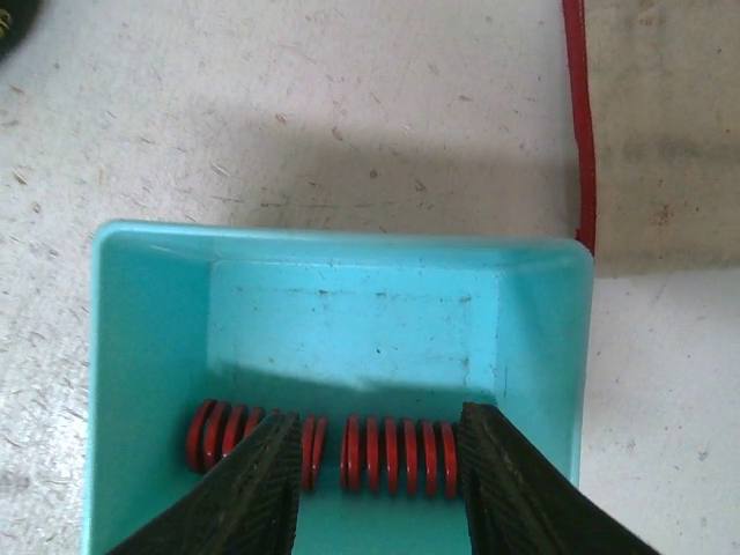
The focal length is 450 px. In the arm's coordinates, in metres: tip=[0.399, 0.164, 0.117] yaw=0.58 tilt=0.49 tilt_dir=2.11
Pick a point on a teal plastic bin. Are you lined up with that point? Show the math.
Teal plastic bin: pixel (347, 301)
Where the gripper would land: (368, 356)
Gap right in the image: about -0.009 m
Gap up in the image: about 0.024 m
Image right, in the arm's axes = (cos(yaw), sin(yaw)) = (cos(0.58), sin(0.58)) = (0.836, 0.548)
Image up, in the arm's axes = (-sin(yaw), cos(yaw)) = (-0.548, 0.836)
Move = gap right * image right + gap up * image up = -0.009 * (0.836, 0.548) + 0.024 * (-0.548, 0.836) = (-0.021, 0.015) m
New position = tip + move = (0.399, 0.164) + (-0.021, 0.015) = (0.378, 0.179) m
Length of the move = sqrt((-0.021)^2 + 0.015^2) = 0.026 m
Lined up (within 0.02 m)? 0.026 >= 0.02, so no
